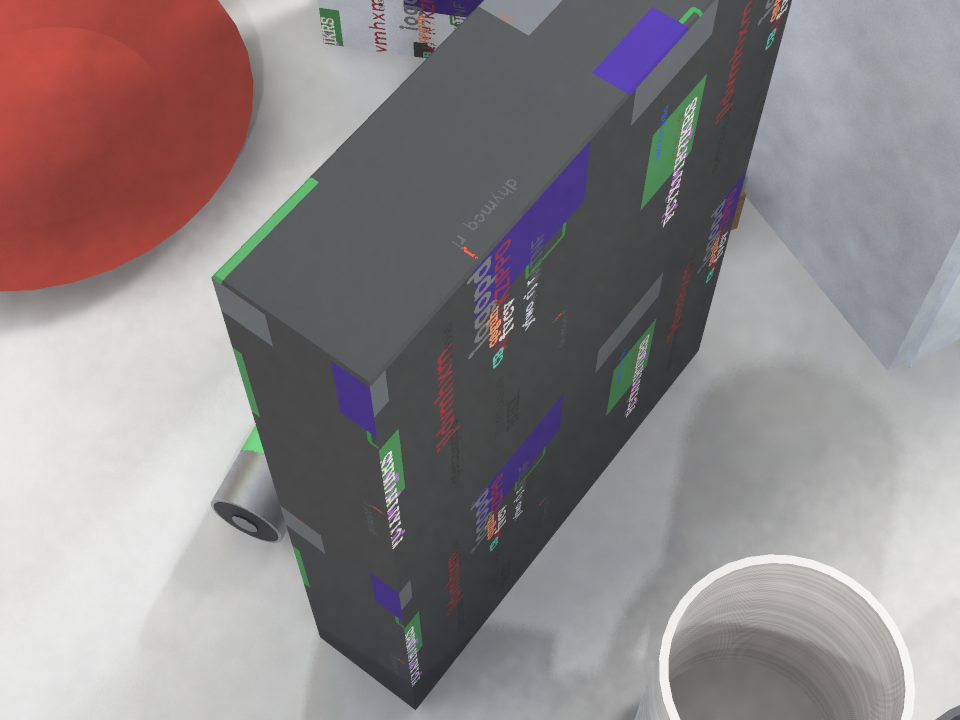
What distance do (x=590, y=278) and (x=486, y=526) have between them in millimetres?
111

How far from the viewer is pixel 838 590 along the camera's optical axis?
20.15 inches

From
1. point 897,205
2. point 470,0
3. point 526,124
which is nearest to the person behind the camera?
point 526,124

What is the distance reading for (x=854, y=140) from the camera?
0.607 m

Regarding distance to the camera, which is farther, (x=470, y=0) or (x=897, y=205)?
(x=470, y=0)

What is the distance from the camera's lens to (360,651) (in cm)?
58.3

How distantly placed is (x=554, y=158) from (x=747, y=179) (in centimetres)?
34.3

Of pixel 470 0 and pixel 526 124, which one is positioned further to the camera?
pixel 470 0

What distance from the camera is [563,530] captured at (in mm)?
636

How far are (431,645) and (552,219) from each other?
0.219m

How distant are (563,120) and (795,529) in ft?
0.996

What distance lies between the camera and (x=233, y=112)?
2.356 feet

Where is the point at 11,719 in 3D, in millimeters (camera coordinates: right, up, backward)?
(-185, -142, -599)

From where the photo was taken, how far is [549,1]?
0.405 meters

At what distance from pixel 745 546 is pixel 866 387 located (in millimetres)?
95

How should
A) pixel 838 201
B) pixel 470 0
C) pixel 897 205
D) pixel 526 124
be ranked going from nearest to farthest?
1. pixel 526 124
2. pixel 897 205
3. pixel 838 201
4. pixel 470 0

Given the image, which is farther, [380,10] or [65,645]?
[380,10]

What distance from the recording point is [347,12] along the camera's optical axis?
2.407ft

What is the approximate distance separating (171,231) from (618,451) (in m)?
0.224

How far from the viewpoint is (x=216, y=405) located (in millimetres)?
664

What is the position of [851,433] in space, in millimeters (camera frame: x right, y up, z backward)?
(161, -32, -657)

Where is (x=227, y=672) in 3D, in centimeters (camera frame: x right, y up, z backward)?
(-10.1, -12.5, -60.7)

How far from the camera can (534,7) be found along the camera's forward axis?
404 mm
